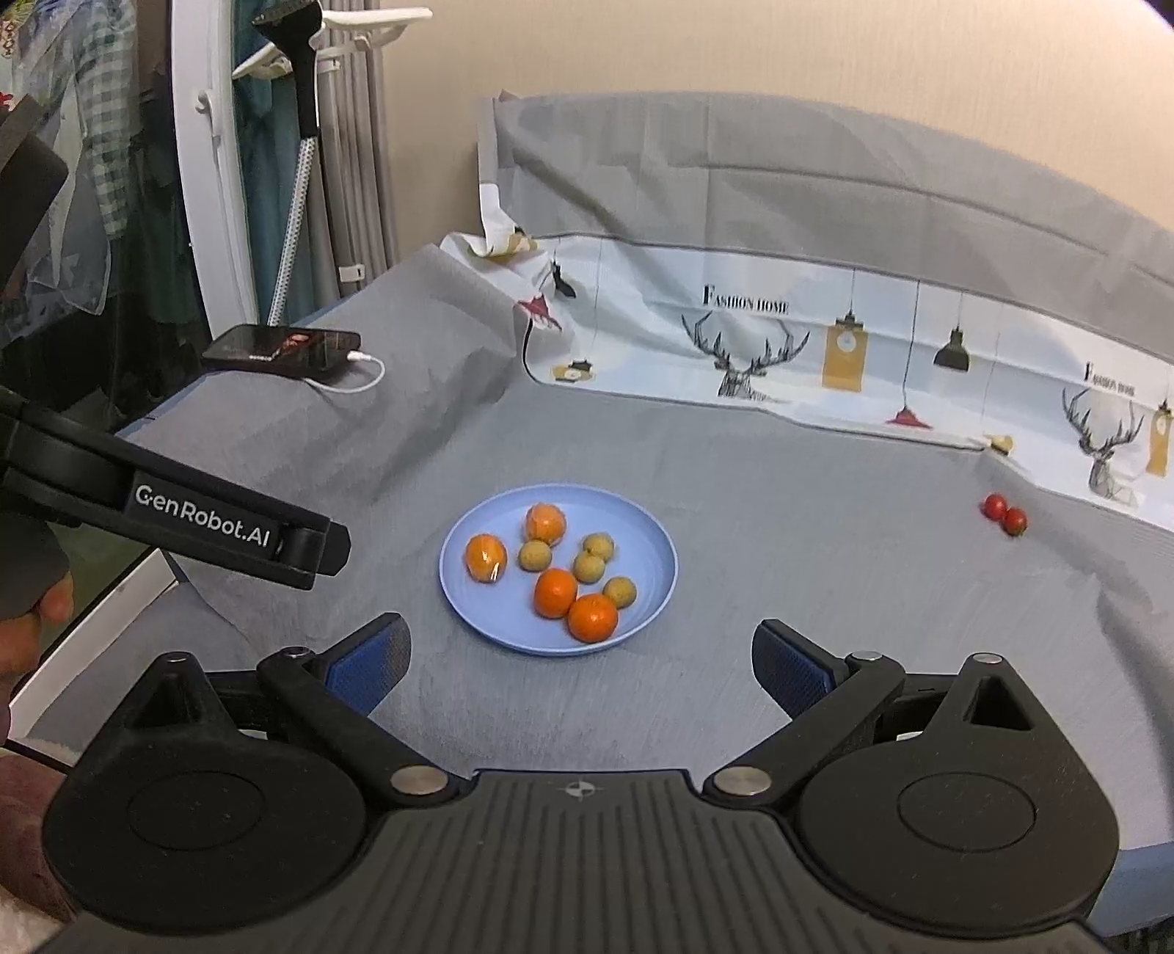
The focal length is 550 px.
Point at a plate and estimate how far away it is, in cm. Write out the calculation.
Location: (660, 543)
Edges: (438, 570), (677, 570)
Size in the image = 677 - 438 = 239 px
Physical size ≈ 19.7 cm
Depth = focal length · physical size / size in the image = 550 · 19.7 / 239 = 45.3 cm
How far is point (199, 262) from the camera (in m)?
0.90
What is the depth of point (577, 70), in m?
0.77
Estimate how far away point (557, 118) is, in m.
0.71
